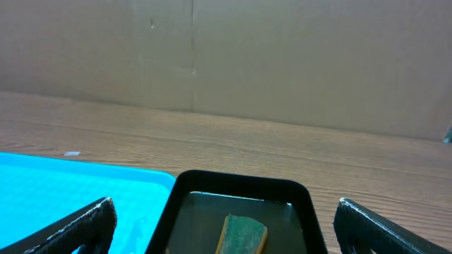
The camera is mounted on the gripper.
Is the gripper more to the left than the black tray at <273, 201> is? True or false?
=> True.
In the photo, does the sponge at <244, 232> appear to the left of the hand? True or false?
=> False.
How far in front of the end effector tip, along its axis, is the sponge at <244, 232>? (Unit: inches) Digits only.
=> 4.7
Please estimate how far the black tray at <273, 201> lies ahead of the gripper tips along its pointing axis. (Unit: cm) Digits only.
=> 19.8
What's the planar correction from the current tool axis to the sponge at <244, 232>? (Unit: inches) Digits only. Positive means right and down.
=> (0.9, 6.0)
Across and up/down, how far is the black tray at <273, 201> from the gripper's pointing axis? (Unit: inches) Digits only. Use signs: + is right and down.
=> (2.9, 7.0)
